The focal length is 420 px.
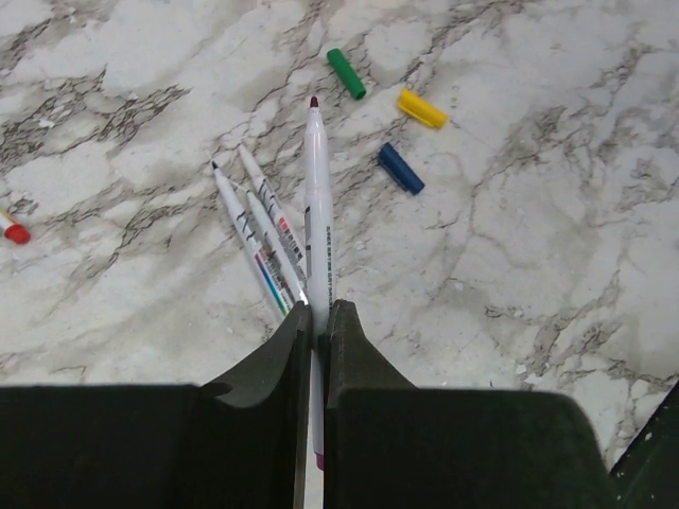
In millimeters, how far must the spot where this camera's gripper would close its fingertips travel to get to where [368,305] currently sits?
121

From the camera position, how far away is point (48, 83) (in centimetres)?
27.2

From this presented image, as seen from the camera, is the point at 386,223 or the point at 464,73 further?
the point at 464,73

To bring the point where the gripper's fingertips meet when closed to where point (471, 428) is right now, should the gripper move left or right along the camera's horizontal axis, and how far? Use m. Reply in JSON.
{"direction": "right", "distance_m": 0.017}

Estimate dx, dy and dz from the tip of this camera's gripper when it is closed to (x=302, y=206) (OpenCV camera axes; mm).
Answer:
(-20, -55, 131)

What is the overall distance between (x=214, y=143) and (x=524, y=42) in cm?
29.0

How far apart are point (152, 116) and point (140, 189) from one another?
55 mm

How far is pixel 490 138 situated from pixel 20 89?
13.08 inches

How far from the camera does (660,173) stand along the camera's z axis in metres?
0.35

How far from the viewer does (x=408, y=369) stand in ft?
0.85

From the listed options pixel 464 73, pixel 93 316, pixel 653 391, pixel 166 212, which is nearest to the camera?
pixel 93 316

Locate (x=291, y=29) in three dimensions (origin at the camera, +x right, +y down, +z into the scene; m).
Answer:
(-0.041, -0.181, 0.324)

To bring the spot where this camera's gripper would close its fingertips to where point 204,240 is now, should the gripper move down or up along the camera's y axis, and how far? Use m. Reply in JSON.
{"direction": "up", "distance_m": 0.031}

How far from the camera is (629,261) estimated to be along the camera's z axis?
12.51 inches

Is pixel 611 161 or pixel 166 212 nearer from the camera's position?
pixel 166 212

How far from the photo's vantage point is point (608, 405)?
0.910 feet

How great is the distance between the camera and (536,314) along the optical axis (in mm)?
288

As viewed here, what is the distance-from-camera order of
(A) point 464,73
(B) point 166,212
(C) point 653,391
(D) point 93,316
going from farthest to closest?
(A) point 464,73 > (C) point 653,391 > (B) point 166,212 > (D) point 93,316

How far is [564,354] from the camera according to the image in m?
0.28

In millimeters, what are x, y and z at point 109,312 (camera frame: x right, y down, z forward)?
(-134, 30, 236)

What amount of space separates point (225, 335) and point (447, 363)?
0.14m

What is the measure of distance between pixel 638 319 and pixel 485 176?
0.15 m

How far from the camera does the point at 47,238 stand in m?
0.24

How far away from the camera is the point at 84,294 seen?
23.6 centimetres

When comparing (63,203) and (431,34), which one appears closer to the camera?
(63,203)

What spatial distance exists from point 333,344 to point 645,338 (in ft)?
0.98

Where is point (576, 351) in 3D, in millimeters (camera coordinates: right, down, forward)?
(161, 63, 285)
